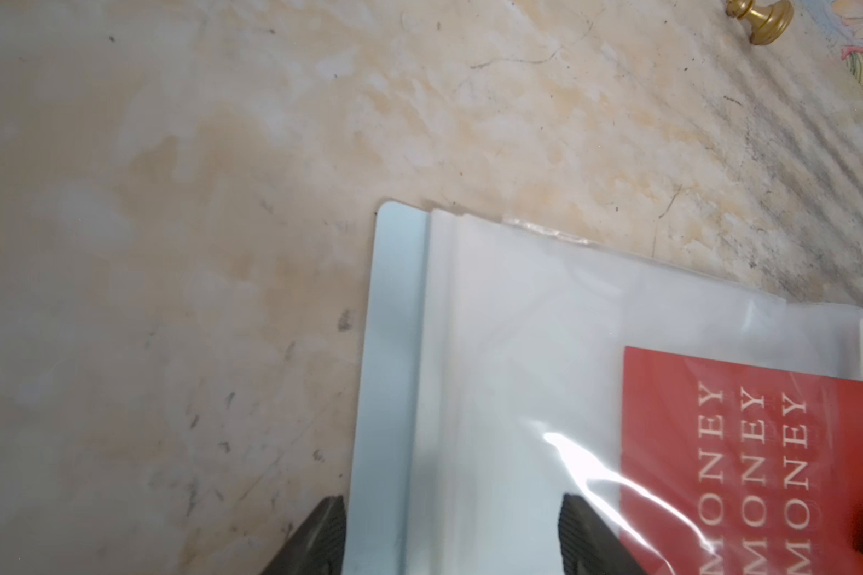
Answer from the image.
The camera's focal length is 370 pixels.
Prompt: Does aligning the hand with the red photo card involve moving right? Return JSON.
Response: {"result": true}

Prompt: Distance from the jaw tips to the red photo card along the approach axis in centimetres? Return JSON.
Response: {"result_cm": 4.6}

